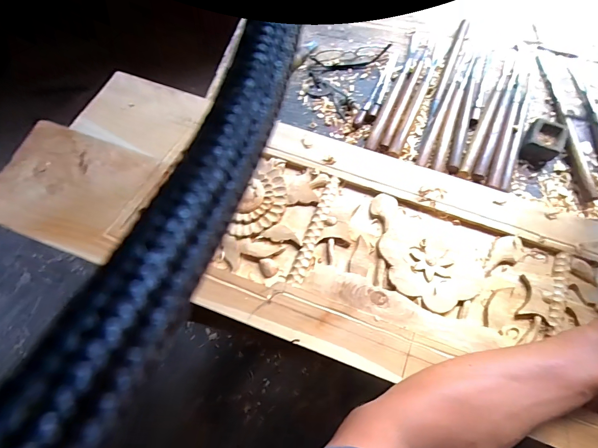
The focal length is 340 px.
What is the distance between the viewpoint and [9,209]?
0.439 meters

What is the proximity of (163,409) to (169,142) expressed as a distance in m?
0.722

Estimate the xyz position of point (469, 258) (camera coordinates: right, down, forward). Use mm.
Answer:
(201, 40, 386)

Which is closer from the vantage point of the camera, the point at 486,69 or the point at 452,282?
the point at 452,282

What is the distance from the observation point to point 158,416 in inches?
33.88

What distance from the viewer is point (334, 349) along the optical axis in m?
0.359

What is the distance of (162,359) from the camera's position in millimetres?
895

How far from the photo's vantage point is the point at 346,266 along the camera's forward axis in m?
0.393

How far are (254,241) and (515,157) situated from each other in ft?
1.268

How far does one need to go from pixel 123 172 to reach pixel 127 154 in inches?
1.10

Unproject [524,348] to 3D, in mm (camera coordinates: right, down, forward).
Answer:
(216, 119, 311)

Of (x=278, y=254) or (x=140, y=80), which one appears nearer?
(x=278, y=254)

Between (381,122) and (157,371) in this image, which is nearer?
(381,122)

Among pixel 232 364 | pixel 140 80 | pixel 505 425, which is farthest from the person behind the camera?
pixel 232 364

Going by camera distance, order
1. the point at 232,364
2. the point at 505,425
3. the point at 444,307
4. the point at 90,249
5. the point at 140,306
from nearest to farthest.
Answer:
the point at 505,425 < the point at 444,307 < the point at 90,249 < the point at 232,364 < the point at 140,306

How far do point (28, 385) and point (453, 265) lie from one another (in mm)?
1081

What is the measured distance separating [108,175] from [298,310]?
29.6 cm

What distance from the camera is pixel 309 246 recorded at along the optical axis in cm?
39.9

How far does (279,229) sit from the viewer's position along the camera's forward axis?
0.404 m

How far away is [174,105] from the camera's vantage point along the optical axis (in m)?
0.478

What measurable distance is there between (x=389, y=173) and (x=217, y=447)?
0.758 m

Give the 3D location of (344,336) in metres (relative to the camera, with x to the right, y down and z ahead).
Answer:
(0.050, 0.123, 0.364)

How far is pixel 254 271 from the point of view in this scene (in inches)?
15.69
